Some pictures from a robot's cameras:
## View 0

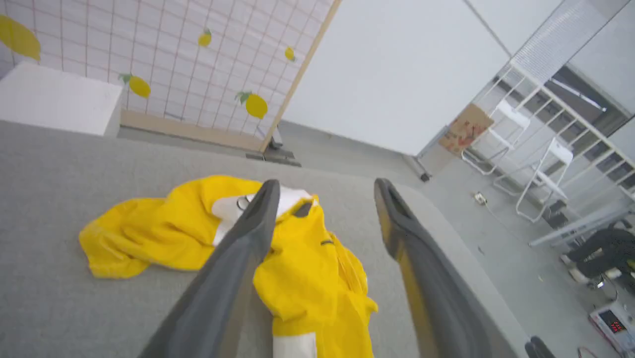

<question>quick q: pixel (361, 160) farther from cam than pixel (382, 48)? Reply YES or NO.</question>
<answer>YES.</answer>
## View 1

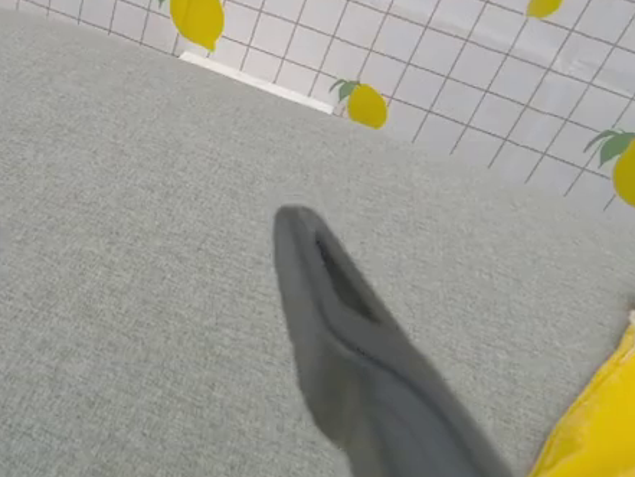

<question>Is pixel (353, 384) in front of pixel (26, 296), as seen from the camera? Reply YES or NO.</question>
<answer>YES.</answer>
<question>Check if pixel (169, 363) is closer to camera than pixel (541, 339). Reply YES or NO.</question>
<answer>YES.</answer>
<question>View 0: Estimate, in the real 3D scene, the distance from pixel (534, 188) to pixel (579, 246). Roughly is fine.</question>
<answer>~725 millimeters.</answer>
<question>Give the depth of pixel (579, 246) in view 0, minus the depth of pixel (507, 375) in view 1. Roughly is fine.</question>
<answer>1833 millimeters.</answer>
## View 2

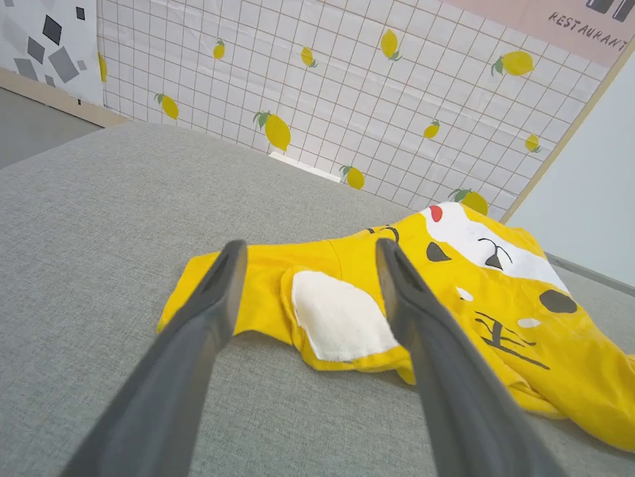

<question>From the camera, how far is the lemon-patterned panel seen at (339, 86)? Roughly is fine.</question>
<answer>~810 millimeters.</answer>
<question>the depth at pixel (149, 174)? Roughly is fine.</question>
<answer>~312 millimeters.</answer>
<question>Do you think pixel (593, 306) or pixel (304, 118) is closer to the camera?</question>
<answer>Pixel (593, 306).</answer>
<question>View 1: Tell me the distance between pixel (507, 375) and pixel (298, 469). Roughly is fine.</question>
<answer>~107 millimeters.</answer>
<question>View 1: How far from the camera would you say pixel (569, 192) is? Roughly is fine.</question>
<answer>~1005 millimeters.</answer>
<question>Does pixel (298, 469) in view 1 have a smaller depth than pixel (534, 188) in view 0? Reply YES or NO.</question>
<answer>YES.</answer>
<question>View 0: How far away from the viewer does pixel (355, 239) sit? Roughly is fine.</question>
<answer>~371 millimeters.</answer>
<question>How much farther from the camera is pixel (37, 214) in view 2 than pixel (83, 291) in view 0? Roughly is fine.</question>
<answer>65 millimeters.</answer>
